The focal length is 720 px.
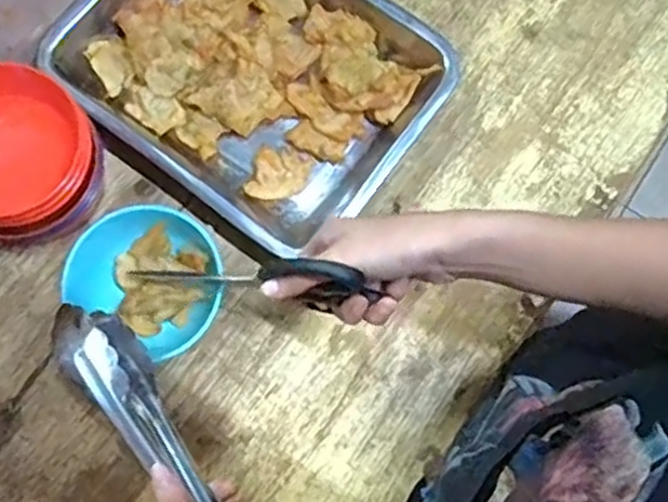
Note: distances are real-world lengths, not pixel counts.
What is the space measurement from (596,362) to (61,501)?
0.388 meters

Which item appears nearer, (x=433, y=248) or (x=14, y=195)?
(x=433, y=248)

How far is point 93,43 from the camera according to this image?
585 millimetres

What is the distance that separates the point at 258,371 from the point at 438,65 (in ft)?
0.918

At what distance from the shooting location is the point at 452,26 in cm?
62.2

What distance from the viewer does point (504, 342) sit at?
567mm

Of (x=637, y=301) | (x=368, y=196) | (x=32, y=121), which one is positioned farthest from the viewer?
(x=368, y=196)

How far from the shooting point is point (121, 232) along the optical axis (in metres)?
0.532

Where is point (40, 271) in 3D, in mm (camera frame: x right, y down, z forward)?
(-230, 15, 563)

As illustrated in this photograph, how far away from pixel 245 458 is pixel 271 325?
3.96 inches

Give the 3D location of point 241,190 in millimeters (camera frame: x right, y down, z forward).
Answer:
(-75, -49, 579)

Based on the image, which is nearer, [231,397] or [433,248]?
[433,248]

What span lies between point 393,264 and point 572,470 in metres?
0.145

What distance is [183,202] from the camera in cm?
57.6

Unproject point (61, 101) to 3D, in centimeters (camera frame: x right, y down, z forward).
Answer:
(-19.9, -10.9, 52.0)

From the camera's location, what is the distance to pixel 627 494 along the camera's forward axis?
30.9 centimetres

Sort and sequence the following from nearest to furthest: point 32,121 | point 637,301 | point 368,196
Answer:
point 637,301 → point 32,121 → point 368,196

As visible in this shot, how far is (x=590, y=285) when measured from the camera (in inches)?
15.73

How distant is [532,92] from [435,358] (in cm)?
24.0

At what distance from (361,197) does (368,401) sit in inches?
6.39

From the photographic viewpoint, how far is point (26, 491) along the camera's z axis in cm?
53.2

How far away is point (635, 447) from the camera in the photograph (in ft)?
1.071

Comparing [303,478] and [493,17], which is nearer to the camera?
[303,478]
